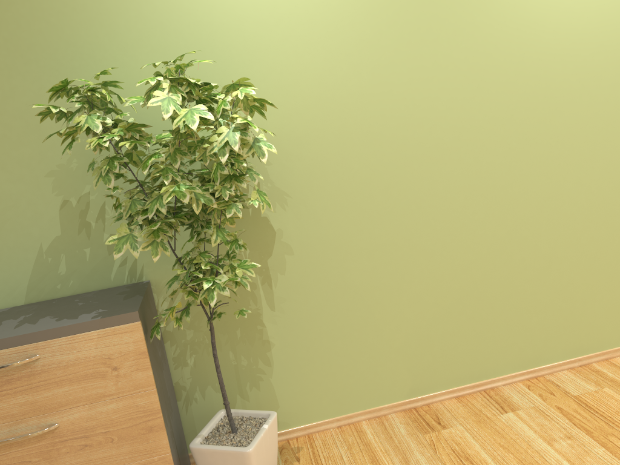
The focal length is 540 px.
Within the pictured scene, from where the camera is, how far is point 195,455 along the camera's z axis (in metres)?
2.29

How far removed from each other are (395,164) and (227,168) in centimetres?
98

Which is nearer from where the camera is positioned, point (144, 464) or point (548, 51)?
point (144, 464)

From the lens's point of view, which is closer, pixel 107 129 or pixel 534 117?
pixel 107 129

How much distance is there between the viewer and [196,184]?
2041 millimetres

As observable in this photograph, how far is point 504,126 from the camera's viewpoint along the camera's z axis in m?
2.72

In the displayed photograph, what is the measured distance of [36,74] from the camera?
2.28 meters

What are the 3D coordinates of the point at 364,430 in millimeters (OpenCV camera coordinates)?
(278, 1016, 2750)

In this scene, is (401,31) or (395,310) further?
(395,310)

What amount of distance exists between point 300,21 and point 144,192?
106 cm

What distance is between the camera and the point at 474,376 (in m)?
2.94

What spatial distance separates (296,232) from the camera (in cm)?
261

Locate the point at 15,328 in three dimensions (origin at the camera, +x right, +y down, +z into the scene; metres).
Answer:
(-1.14, 0.37, 2.08)

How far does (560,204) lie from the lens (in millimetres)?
2859

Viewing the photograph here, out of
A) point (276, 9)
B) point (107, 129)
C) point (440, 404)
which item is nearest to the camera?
point (107, 129)

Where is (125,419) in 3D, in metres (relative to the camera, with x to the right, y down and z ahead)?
(-0.73, 0.74, 2.12)

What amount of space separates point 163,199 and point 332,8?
124cm

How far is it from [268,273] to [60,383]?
3.33 feet

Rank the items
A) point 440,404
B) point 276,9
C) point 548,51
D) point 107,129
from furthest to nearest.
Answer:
point 440,404
point 548,51
point 276,9
point 107,129

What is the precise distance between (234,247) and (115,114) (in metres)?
0.84

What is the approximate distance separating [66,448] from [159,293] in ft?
2.46

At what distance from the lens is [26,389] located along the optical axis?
203 cm

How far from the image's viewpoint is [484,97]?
268cm
